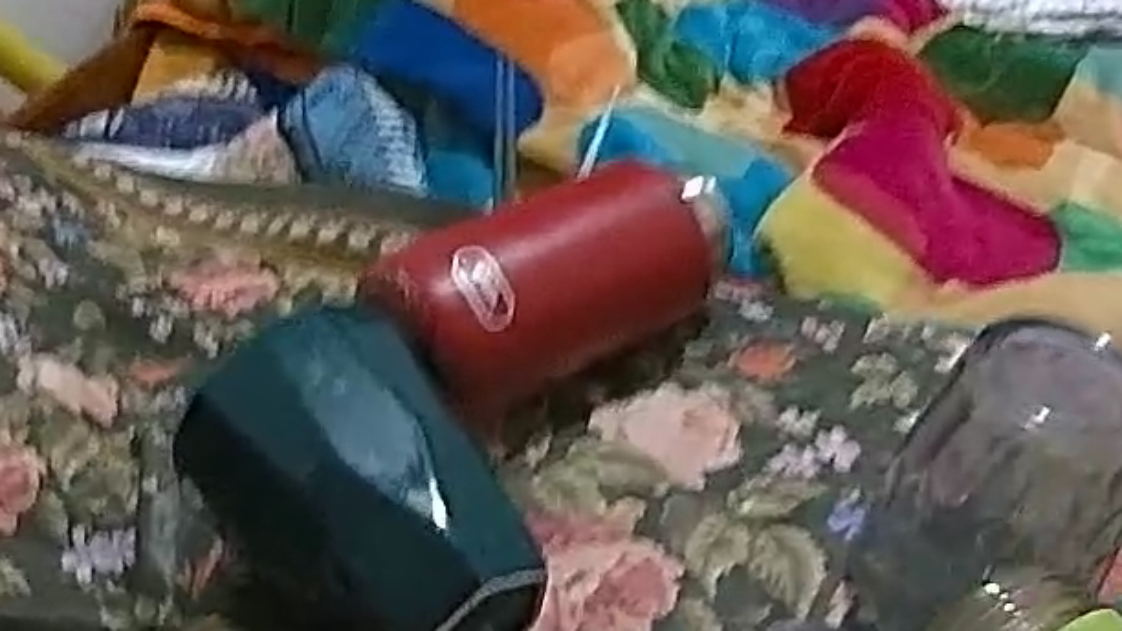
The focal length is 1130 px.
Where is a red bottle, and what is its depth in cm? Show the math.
Pixel: (569, 277)
Edges: (519, 201), (600, 362)
Apparent size = sqrt((600 - 519)**2 + (362 - 201)**2) = 180 px
Real size ~ 5.6 cm
Distance from the camera = focal length * real size / apparent size = 1130 * 5.6 / 180 = 35.2 cm
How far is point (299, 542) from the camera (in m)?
0.257
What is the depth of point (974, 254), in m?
0.620
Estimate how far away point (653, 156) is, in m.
0.620
